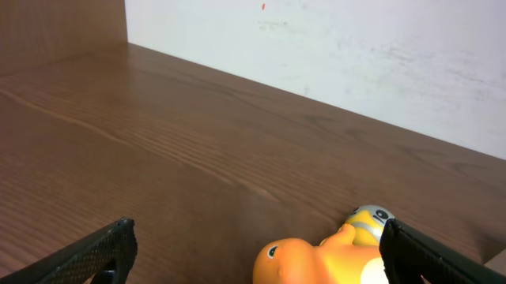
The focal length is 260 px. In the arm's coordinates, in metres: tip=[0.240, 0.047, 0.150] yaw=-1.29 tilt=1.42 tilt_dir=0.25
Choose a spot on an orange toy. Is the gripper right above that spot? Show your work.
Orange toy: pixel (337, 263)
Spot straight below the gripper: below the image
Gap right in the image ≈ 0.092 m
Gap up in the image ≈ 0.057 m
Image right, in the arm's axes = (cos(yaw), sin(yaw)) = (cos(-1.29), sin(-1.29)) = (0.277, -0.961)
Image up, in the arm's axes = (-sin(yaw), cos(yaw)) = (0.961, 0.277)
Move = gap right × image right + gap up × image up = 0.092 × (0.277, -0.961) + 0.057 × (0.961, 0.277) = (0.080, -0.073) m
Target = tip + move = (0.240, 0.047) + (0.080, -0.073) = (0.320, -0.026) m
Distance to move = √(0.080² + (-0.073)²) = 0.108 m
Lined up (within 0.02 m)? 0.108 ≥ 0.02, so no
